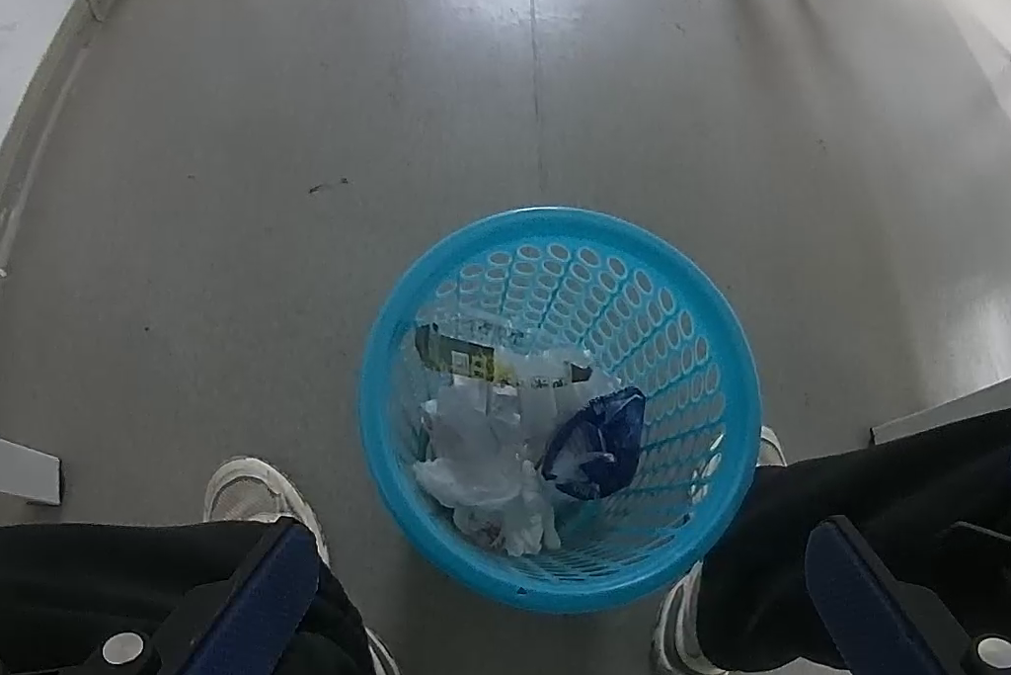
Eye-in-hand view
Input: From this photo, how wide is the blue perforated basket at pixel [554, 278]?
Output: approx. 258 mm
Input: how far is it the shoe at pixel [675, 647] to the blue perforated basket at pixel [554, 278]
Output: approx. 375 mm
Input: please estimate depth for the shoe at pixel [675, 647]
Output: approx. 544 mm
